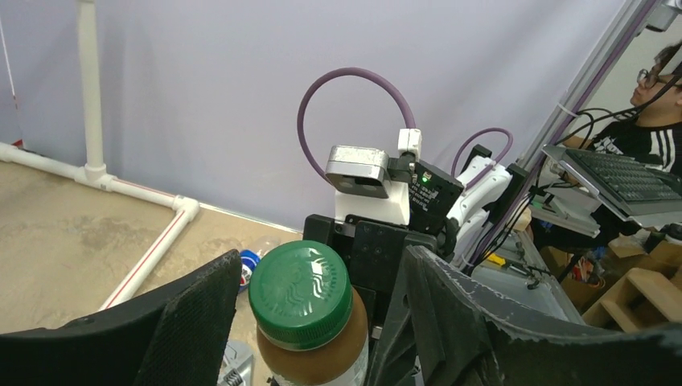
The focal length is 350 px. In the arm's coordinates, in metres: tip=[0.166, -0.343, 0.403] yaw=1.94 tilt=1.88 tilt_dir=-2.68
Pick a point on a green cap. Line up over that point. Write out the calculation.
Green cap: at (299, 282)
Going straight down, the gripper lands at: (328, 251)
Gap right in the picture ≈ -0.010 m
Gap up in the picture ≈ -0.017 m
Picture right, in the arm's axes = (cos(yaw), sin(yaw)) = (cos(1.94), sin(1.94)) = (-0.361, 0.933)
Picture up, in the arm's axes = (-sin(yaw), cos(yaw)) = (-0.933, -0.361)
Move = gap right * picture right + gap up * picture up = -0.010 * (-0.361, 0.933) + (-0.017) * (-0.933, -0.361) = (0.019, -0.003) m
Goal = tip + move = (0.166, -0.343) + (0.019, -0.003) = (0.185, -0.346) m
Distance to move = sqrt(0.019^2 + (-0.003)^2) = 0.019 m
Lined up already (within 0.02 m)? 0.019 < 0.02, so yes
